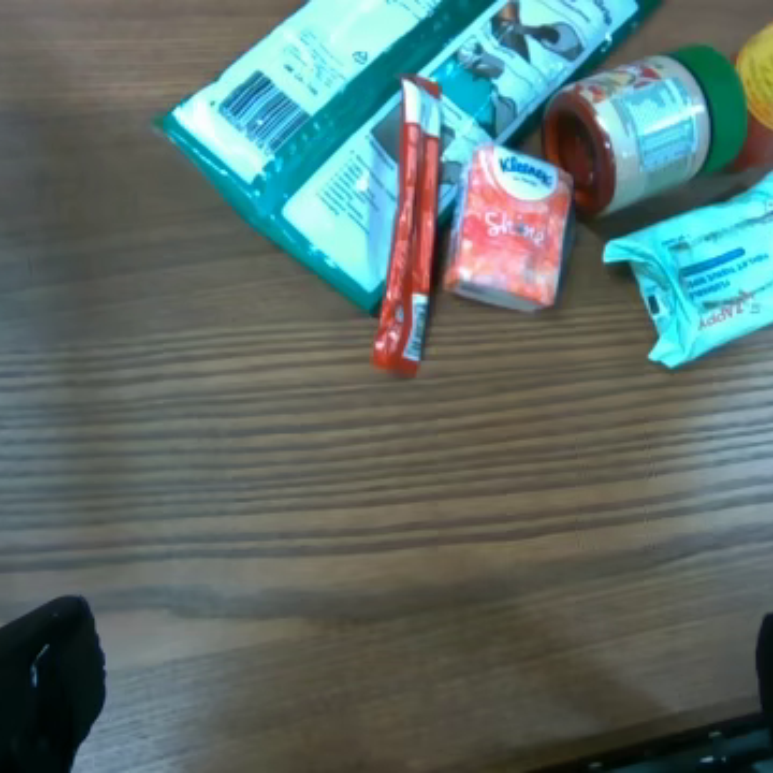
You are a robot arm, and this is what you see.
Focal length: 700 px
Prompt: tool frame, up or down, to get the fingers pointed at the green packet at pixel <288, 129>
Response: Up

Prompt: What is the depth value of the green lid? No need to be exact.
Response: ~34cm

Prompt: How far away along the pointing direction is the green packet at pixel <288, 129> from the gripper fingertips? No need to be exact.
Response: ~29cm

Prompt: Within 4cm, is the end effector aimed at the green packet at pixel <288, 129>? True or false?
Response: False

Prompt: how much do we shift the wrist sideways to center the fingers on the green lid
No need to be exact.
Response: Right 13cm

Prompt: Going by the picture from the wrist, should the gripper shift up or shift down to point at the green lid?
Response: Up

